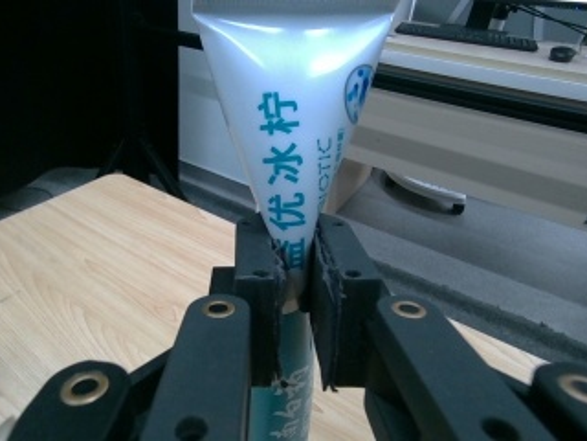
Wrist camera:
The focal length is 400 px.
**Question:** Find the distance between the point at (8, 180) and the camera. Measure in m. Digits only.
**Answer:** 1.27

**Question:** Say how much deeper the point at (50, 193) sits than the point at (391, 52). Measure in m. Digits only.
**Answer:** 0.28

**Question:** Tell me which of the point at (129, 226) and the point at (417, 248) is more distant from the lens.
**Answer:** point at (417, 248)

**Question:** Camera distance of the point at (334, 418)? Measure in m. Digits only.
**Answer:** 0.35

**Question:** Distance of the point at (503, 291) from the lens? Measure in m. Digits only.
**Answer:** 1.49

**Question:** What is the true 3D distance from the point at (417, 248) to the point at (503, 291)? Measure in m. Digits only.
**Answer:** 0.33

